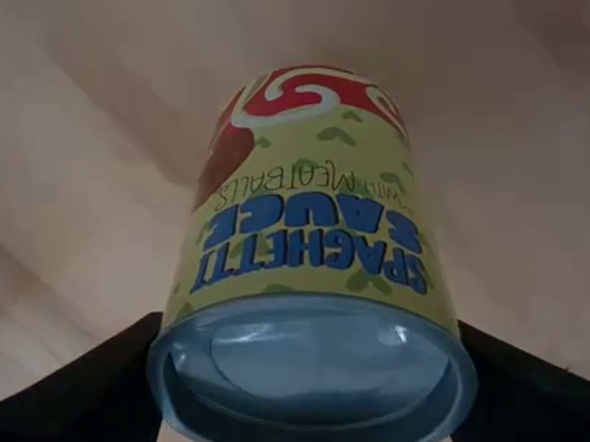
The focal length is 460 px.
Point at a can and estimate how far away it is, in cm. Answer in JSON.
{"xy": [310, 367], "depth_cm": 9.6}
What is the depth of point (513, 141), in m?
0.15
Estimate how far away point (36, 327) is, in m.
0.28
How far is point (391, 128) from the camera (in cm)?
11.2
